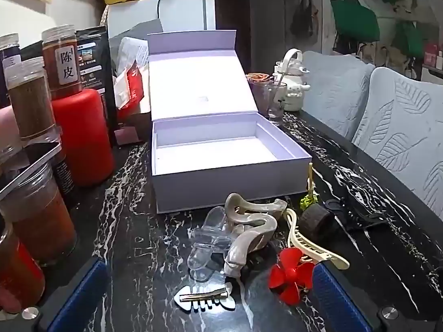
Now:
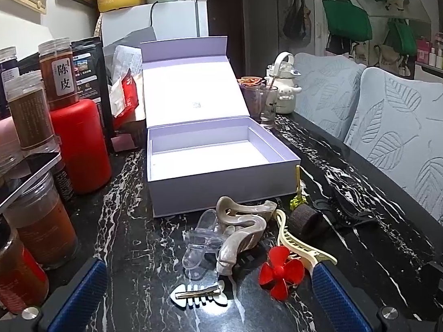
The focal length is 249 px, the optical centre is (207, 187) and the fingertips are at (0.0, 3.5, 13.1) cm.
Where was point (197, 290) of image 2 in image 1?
[203, 292]
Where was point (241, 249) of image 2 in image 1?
[250, 250]
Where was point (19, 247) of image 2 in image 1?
[14, 242]
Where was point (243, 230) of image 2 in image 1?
[253, 229]
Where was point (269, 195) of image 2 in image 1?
[279, 193]
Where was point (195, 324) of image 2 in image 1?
[200, 329]
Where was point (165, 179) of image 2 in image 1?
[170, 174]
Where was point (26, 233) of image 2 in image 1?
[22, 227]
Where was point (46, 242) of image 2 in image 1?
[43, 238]
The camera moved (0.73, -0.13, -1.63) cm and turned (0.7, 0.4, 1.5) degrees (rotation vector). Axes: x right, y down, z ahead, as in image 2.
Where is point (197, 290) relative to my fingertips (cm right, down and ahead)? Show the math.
In image 1: (203, 292)
Lens distortion: small
Corrected for the turn = (203, 292) rotated by (-0.7, -0.4, -1.5) degrees = (204, 296)
Shift in x = 204 − 197 = 7 px, too small to triangulate
Estimated depth ≈ 23.3 cm
Right of the camera ≈ -0.9 cm
Down from the camera ≈ 10.3 cm
Offset = (right, down, depth) − fingertips = (-0.9, 10.3, 23.3) − (0.0, 3.5, 13.1) = (-0.9, 6.8, 10.2) cm
Is that point where the fingertips would close? no
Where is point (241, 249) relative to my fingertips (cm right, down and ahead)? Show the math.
In image 1: (250, 250)
Lens distortion: small
Corrected for the turn = (250, 250) rotated by (-0.7, -0.4, -1.5) degrees = (250, 252)
Shift in x = 250 − 241 = 9 px, too small to triangulate
Estimated depth ≈ 25.8 cm
Right of the camera ≈ 3.7 cm
Down from the camera ≈ 6.6 cm
Offset = (right, down, depth) − fingertips = (3.7, 6.6, 25.8) − (0.0, 3.5, 13.1) = (3.7, 3.1, 12.7) cm
Is that point where the fingertips would close? no
